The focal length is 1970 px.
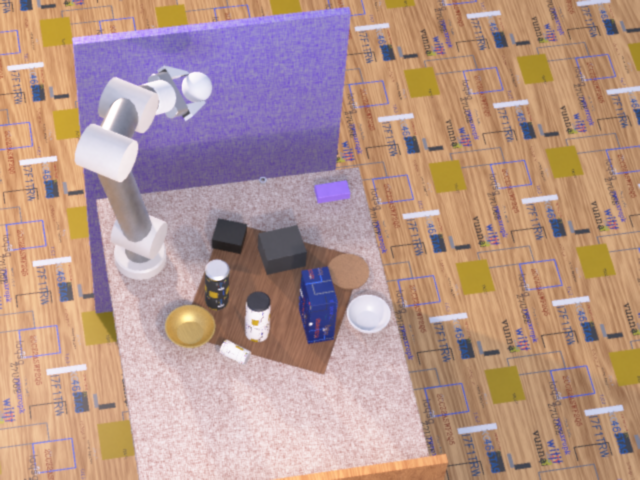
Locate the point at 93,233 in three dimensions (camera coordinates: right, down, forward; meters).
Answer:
(-0.586, -0.017, 5.103)

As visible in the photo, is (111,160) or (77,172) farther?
(77,172)

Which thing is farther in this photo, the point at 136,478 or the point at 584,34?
the point at 584,34

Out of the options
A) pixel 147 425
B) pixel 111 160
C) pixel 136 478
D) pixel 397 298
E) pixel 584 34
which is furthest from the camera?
pixel 584 34

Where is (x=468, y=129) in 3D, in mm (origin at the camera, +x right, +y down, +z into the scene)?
(440, -327, 5844)

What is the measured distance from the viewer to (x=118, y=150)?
3918mm

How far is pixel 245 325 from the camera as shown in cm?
435.2

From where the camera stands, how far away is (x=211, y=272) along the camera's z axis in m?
4.308

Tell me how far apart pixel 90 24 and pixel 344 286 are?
73.70 inches

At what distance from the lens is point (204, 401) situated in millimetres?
4284

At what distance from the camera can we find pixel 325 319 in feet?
14.117

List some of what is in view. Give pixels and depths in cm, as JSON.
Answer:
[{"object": "battery", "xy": [235, 352], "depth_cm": 431.7}, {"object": "ball", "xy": [196, 87], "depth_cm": 434.8}]

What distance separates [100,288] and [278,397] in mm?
1161

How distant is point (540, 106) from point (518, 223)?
437 millimetres

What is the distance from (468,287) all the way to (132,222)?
1.538 m

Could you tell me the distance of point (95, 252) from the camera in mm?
5177

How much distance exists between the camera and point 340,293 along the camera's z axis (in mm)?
4454

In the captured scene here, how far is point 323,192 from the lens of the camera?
4.583 meters
